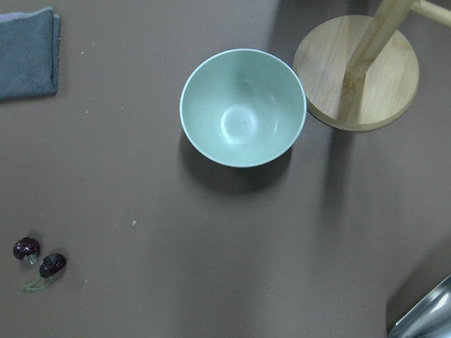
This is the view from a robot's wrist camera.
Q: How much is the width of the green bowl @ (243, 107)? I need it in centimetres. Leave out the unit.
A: 13.2
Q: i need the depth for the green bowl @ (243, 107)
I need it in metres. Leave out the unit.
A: 0.392
